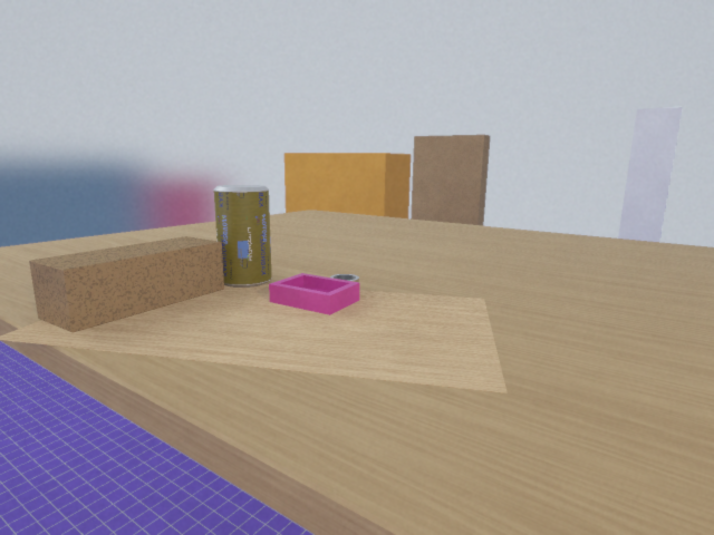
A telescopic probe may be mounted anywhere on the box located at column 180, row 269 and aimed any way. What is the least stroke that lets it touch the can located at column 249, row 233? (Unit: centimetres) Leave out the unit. 0.8
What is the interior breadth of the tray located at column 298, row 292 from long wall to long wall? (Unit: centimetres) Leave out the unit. 4.5
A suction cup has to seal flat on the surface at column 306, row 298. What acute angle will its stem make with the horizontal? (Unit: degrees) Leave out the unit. 1
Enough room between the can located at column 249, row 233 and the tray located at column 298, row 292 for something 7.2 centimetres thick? nope
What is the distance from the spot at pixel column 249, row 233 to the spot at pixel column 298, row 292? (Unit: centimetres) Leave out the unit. 11.4
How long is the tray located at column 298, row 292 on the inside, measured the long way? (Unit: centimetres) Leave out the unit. 6.5
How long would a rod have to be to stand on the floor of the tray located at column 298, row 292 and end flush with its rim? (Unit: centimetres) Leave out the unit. 1.3
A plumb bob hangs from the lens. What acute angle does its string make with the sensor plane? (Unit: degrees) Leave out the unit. 13
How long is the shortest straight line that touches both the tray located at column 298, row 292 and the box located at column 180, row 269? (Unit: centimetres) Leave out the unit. 8.0
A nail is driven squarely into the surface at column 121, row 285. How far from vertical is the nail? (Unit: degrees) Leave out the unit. 90
